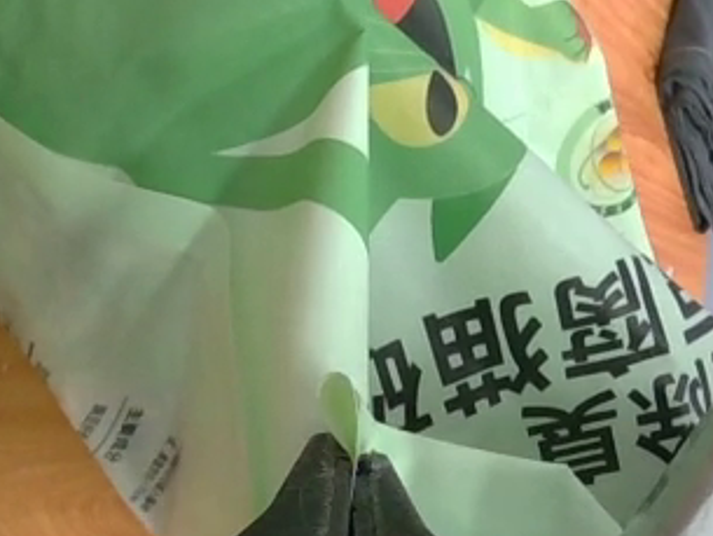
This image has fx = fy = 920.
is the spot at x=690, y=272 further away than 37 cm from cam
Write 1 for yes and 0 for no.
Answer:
1
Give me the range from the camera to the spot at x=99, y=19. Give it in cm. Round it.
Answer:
18 cm
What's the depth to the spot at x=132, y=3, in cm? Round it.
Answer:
18 cm
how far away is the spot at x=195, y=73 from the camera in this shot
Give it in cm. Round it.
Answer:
18 cm
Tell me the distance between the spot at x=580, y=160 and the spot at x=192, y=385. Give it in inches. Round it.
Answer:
5 in
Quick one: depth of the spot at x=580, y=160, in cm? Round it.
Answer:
23 cm
